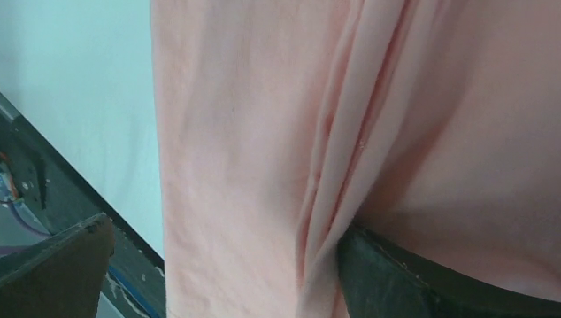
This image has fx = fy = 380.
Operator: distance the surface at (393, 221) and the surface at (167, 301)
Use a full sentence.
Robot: The segment joining the surface at (393, 221) and the surface at (167, 301) has a length of 0.176 m.
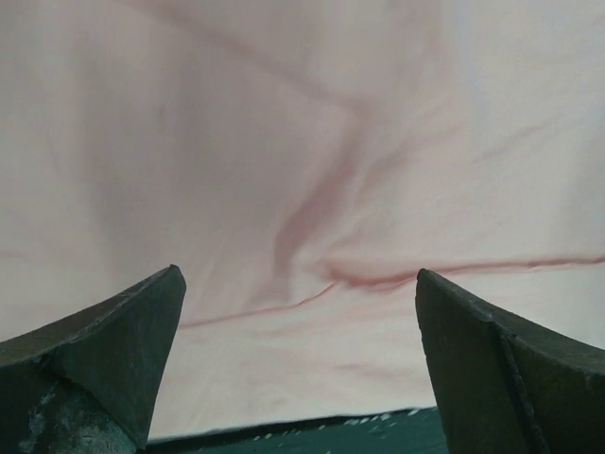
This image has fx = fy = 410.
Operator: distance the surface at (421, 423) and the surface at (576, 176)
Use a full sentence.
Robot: The segment joining the surface at (421, 423) and the surface at (576, 176) has a length of 0.206 m.
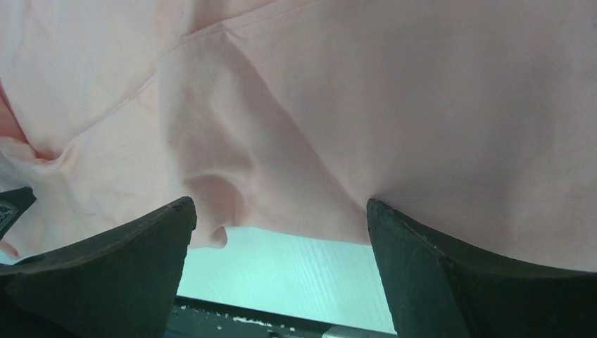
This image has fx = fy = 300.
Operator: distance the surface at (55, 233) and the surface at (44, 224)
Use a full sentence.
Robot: The segment joining the surface at (55, 233) and the surface at (44, 224) has a length of 0.016 m.
